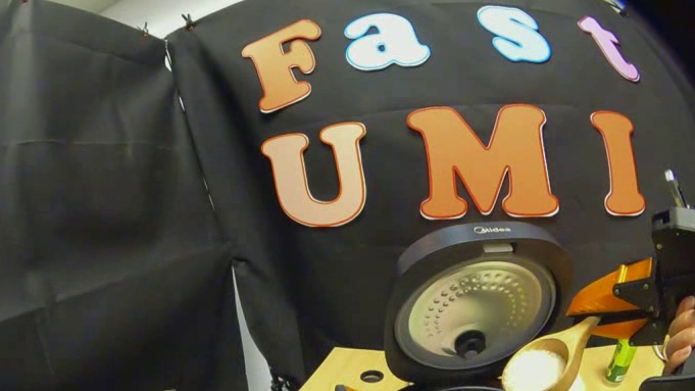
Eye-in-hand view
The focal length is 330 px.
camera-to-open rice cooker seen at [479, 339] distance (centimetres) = 35.7
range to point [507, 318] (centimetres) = 34.6
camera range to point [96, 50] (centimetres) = 70.5
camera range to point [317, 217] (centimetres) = 95.4
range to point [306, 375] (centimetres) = 107.2
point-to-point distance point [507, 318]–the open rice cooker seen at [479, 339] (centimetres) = 4.8
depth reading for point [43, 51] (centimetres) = 50.7
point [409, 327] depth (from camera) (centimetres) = 36.1
